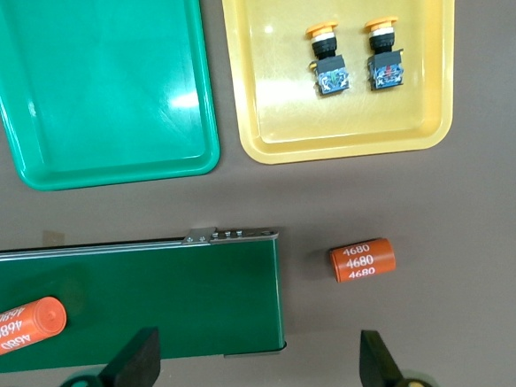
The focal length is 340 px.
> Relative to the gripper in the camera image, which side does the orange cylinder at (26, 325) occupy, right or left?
Left
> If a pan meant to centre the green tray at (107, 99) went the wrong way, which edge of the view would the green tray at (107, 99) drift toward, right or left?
Left
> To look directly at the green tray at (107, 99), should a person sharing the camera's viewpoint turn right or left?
Left
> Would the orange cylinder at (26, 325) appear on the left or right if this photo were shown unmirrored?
Left
